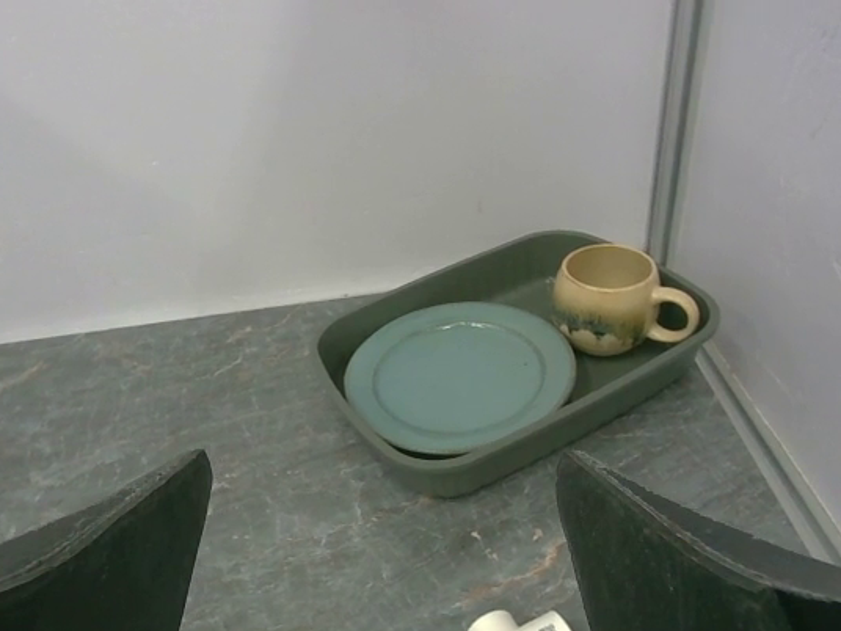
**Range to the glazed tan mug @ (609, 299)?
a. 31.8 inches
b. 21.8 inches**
b. 21.8 inches

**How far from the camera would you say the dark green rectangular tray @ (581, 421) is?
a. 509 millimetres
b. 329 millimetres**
a. 509 millimetres

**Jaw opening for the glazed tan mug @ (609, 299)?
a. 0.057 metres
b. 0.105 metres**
b. 0.105 metres

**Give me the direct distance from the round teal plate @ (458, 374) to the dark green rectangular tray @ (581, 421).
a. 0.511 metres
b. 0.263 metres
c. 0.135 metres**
c. 0.135 metres

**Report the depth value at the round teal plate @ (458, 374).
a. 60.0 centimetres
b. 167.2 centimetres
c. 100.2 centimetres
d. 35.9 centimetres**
a. 60.0 centimetres

